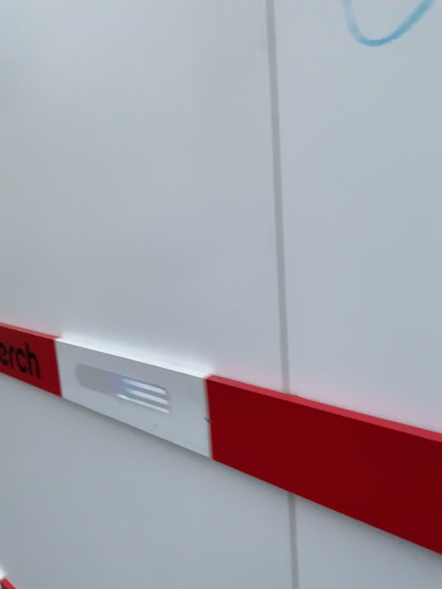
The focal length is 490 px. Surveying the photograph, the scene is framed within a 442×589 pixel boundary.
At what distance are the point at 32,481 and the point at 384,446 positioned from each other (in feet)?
4.04

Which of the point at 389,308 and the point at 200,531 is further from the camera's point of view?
the point at 200,531

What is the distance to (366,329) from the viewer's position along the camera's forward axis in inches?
24.6

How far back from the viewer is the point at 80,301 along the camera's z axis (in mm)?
1095

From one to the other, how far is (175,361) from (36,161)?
1.95ft

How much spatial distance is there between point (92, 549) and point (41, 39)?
1227 millimetres

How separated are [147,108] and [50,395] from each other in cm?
80

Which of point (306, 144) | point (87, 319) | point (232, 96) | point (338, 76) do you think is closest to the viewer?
point (338, 76)

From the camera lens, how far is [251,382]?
2.53 feet

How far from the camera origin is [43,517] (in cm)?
146

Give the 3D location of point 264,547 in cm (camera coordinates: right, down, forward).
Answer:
(7, 43, 82)

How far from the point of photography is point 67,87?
39.7 inches

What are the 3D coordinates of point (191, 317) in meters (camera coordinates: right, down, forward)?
(-0.05, 0.05, 0.85)

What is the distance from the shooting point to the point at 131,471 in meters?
1.07

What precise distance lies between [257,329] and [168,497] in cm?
46

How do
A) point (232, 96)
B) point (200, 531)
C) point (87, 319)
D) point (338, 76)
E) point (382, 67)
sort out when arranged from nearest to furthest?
point (382, 67) → point (338, 76) → point (232, 96) → point (200, 531) → point (87, 319)

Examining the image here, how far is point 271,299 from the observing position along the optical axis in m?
0.72

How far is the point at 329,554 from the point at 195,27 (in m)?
0.81

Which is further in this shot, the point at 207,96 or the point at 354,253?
the point at 207,96

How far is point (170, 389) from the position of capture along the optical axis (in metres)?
0.88

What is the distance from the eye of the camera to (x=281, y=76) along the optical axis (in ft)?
2.14

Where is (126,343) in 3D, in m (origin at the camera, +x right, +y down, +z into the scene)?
(-0.19, 0.11, 1.00)

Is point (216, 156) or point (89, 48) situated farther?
point (89, 48)
